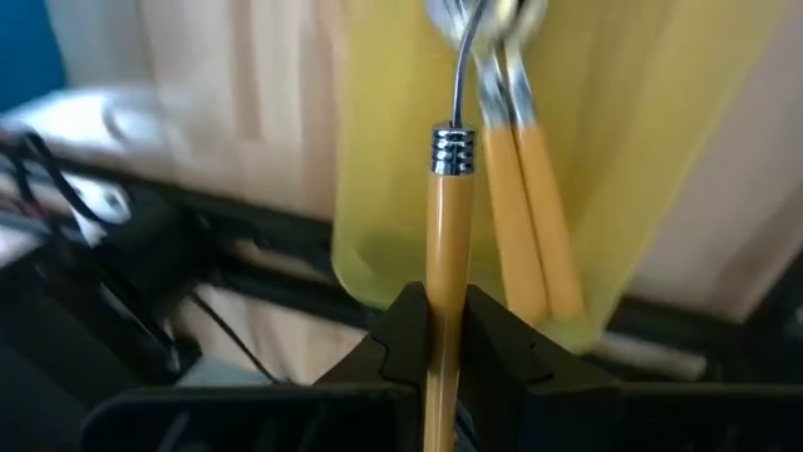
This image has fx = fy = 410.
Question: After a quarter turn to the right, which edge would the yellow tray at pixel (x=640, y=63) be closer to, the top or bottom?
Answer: bottom

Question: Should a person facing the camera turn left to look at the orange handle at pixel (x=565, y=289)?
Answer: yes

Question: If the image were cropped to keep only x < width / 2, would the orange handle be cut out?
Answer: yes

